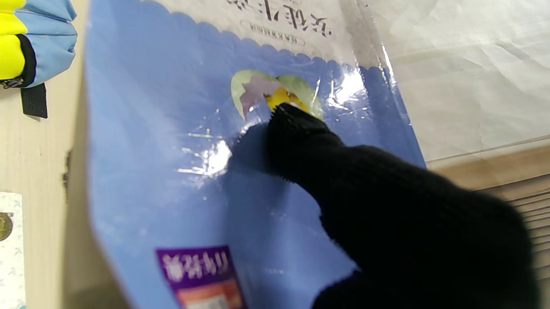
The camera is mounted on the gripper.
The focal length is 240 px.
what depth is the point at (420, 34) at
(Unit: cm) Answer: Around 52.0 centimetres.
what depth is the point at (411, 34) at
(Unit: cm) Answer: Around 52.2 centimetres.
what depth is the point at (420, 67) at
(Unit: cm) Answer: Around 50.5 centimetres.
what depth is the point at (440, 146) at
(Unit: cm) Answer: Around 47.6 centimetres.
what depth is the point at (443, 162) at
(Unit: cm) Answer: Around 47.3 centimetres.
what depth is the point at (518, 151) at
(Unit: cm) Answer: Around 46.6 centimetres.
